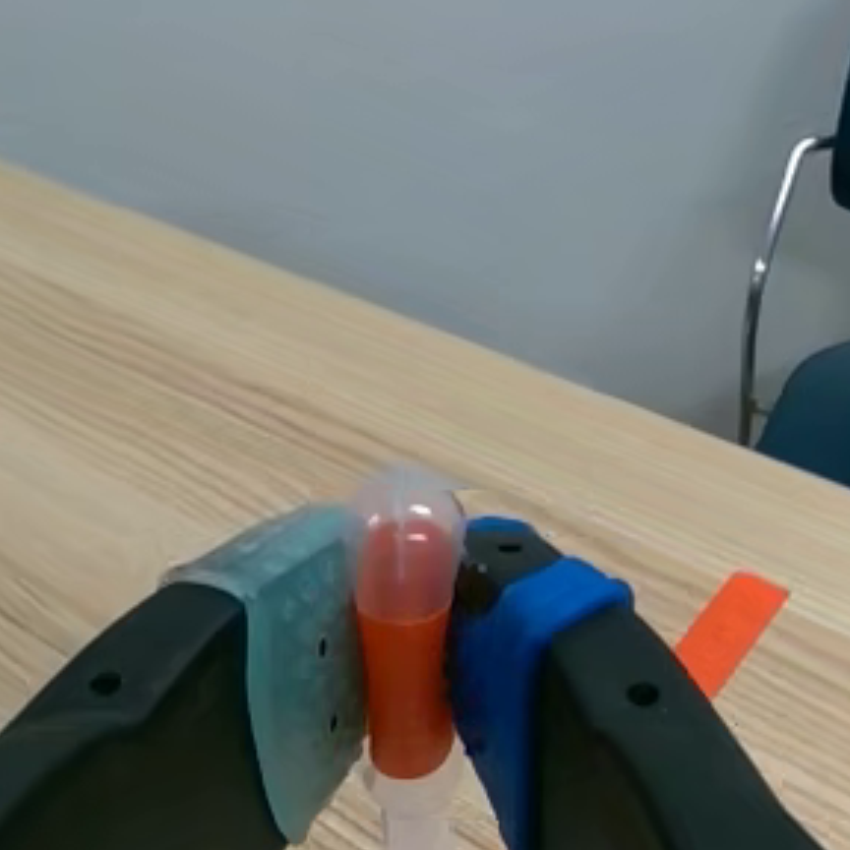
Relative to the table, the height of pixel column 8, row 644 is 0 centimeters.
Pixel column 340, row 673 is 18 centimeters above the table.
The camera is 26 centimeters above the table.
